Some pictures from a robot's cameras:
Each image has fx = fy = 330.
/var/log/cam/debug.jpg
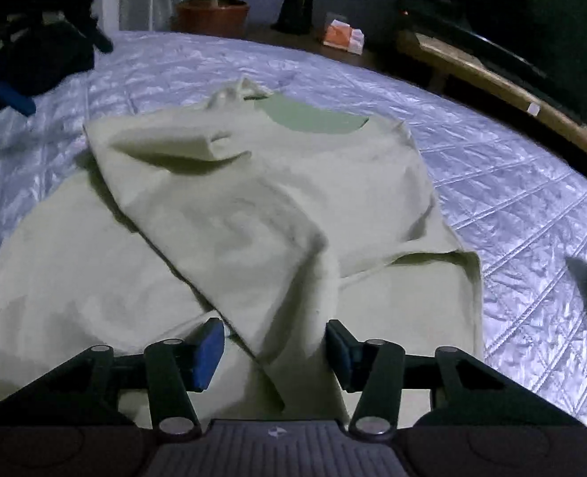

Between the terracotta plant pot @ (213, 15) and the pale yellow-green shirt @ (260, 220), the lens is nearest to the pale yellow-green shirt.
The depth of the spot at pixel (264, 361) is 15.1cm.
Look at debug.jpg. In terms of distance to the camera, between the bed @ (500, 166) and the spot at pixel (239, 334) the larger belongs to the bed @ (500, 166).
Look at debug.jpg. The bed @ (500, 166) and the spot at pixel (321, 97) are 25.0cm apart.
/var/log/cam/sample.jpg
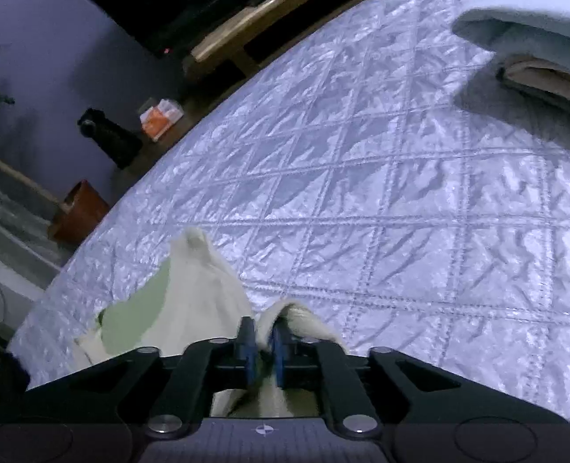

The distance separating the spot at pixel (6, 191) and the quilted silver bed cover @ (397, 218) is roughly 155.2cm.
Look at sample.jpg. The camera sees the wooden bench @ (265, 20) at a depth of 76.4cm.
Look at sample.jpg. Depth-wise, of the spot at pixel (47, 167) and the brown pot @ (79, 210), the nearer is the brown pot @ (79, 210).
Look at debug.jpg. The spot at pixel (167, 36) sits 48.9cm from the camera.
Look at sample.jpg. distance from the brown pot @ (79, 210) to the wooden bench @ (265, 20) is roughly 81.3cm
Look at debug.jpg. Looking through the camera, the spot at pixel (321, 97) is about 38.2cm away.
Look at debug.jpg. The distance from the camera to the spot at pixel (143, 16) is 89.7cm.
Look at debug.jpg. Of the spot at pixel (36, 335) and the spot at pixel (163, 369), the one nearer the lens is the spot at pixel (163, 369).
